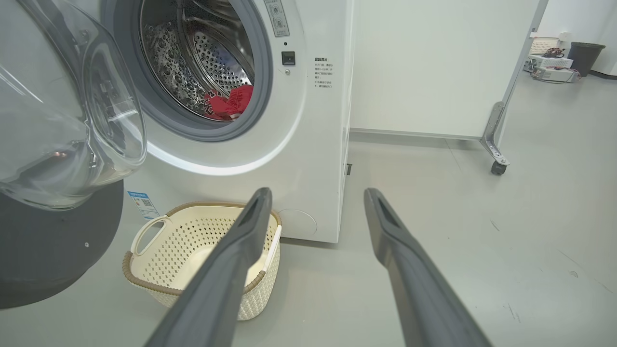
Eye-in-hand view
Seen from the camera, the point at (x=219, y=161) lies at a depth of 0.52 m.
The camera is separated from the point at (x=343, y=140) by 0.46 m.
The point at (x=194, y=62) appears at a camera distance of 0.71 m.
